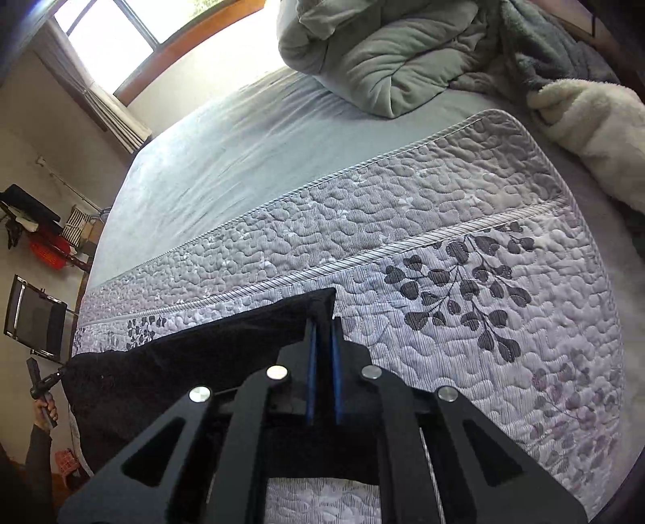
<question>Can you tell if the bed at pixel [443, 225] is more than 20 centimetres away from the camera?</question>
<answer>yes</answer>
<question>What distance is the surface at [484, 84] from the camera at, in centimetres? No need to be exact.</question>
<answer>The camera is separated from the surface at [484, 84] by 33 centimetres.</answer>
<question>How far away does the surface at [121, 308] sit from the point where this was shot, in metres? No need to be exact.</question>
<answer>The depth of the surface at [121, 308] is 0.51 metres.</answer>
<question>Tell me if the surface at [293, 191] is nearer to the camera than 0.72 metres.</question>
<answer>yes</answer>
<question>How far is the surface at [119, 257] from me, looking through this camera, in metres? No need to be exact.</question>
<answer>Measured from the camera, the surface at [119, 257] is 0.64 metres away.</answer>
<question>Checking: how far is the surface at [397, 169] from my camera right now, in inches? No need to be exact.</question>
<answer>From the lens, the surface at [397, 169] is about 14 inches away.</answer>
